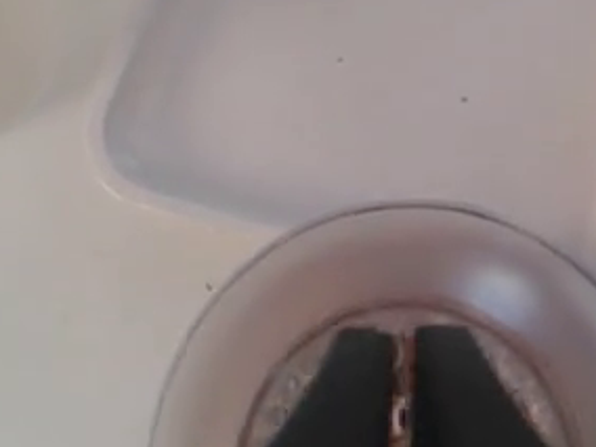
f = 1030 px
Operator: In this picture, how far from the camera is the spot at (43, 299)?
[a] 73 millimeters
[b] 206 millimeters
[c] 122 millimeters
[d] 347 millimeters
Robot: d
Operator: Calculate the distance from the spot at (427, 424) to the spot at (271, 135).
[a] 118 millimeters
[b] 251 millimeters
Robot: b
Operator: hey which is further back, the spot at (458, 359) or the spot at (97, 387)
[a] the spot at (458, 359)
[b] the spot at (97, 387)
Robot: b
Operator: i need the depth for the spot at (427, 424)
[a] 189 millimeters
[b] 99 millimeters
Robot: b
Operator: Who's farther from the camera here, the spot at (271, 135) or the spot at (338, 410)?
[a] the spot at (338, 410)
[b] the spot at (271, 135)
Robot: b
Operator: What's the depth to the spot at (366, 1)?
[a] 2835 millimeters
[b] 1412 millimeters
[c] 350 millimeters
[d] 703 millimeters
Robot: c
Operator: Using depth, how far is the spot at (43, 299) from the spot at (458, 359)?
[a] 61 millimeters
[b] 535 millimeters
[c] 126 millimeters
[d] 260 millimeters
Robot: d
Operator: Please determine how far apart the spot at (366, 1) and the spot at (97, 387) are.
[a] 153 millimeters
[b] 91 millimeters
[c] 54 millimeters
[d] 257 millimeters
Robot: a
